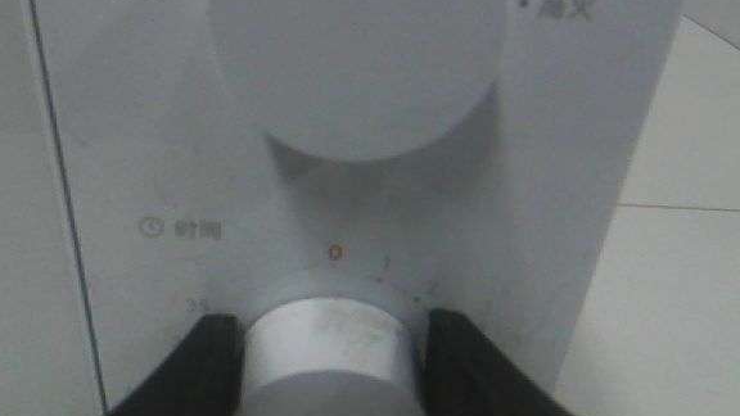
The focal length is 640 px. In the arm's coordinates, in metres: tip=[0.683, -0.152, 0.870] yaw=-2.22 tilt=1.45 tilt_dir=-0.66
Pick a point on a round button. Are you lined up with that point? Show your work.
Round button: at (359, 32)
Where the gripper would land if it went straight down: (330, 361)
Gap right in the image ≈ -0.002 m
Gap up in the image ≈ -0.015 m, after correcting for the viewing angle (in raw pixels, the point is above the landing spot)
Image right, in the arm's axes = (cos(yaw), sin(yaw)) = (cos(-2.22), sin(-2.22)) = (-0.605, -0.797)
Image up, in the arm's axes = (-sin(yaw), cos(yaw)) = (0.797, -0.605)
Move = gap right · image right + gap up · image up = -0.002 · (-0.605, -0.797) + (-0.015) · (0.797, -0.605) = (-0.011, 0.011) m
Goal = tip + move = (0.683, -0.152) + (-0.011, 0.011) = (0.672, -0.141) m
Distance to move = √((-0.011)² + 0.011²) = 0.016 m
Lined up (within 0.02 m)? 0.016 < 0.02, so yes
